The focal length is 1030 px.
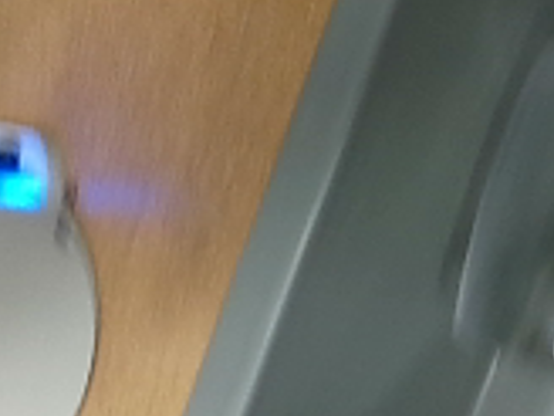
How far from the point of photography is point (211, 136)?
1.493 feet

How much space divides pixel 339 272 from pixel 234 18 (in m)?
0.235

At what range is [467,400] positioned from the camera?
318 mm

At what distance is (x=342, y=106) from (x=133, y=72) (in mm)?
276

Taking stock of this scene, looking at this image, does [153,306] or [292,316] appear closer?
[292,316]

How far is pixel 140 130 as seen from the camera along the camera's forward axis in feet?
1.573

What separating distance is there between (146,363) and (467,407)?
0.188 meters

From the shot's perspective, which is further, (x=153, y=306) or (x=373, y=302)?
(x=153, y=306)

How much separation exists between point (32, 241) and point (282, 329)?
0.887 feet

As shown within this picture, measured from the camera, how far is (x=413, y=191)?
249 mm

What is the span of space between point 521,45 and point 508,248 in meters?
0.065

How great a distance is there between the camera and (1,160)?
51.4 cm

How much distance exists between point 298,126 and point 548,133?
95 mm

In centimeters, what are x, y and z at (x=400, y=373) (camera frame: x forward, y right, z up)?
(28.0, 3.3, -4.5)

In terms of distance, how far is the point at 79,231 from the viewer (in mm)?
497

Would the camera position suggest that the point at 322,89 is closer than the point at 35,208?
Yes

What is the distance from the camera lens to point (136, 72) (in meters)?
0.482

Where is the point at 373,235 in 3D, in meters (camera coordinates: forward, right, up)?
(0.243, 0.023, -0.006)

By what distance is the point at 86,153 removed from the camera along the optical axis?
498 mm

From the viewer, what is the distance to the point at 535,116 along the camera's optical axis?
0.917 feet

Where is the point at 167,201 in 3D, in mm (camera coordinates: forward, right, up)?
(467, -48, 3)
